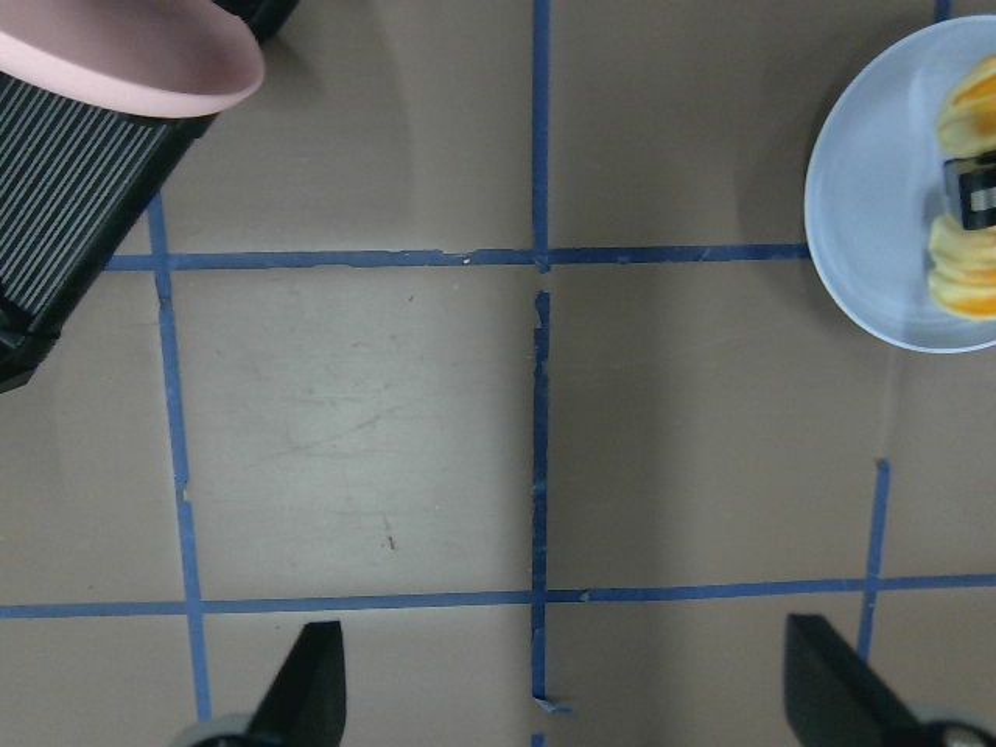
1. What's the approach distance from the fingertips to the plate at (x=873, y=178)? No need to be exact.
13in or so.
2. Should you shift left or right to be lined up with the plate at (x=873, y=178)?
From what I can see, right.
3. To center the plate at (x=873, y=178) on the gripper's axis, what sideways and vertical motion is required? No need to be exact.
Move the gripper 9in right and 6in up.
